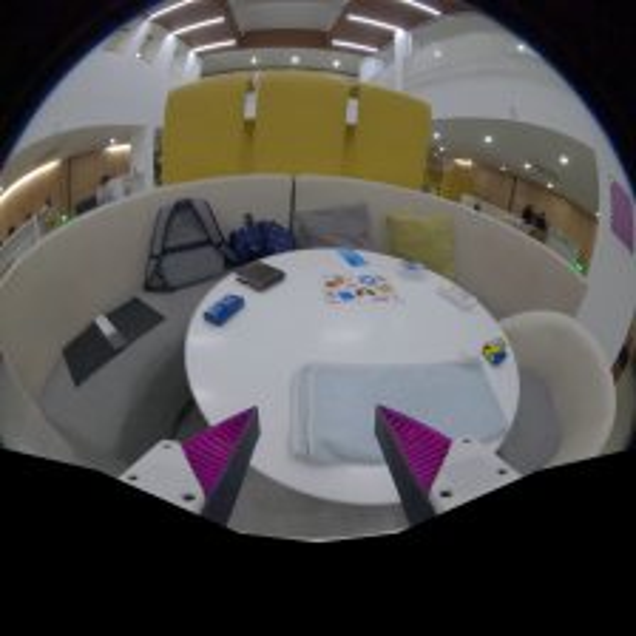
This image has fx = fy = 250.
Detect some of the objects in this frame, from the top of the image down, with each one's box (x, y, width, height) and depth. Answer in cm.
gray backpack: [145, 199, 93, 93], 107.7 cm
navy blue bag: [230, 213, 65, 48], 125.3 cm
yellow pillow: [386, 216, 68, 65], 130.4 cm
blue packet: [338, 250, 31, 17], 85.7 cm
black wallet: [236, 261, 51, 31], 65.2 cm
sticker sheet: [321, 275, 82, 29], 67.5 cm
white box: [437, 284, 37, 25], 66.2 cm
blue packet: [204, 295, 40, 32], 53.8 cm
yellow and blue toy: [483, 338, 25, 28], 46.0 cm
light blue folded towel: [292, 361, 216, 105], 37.1 cm

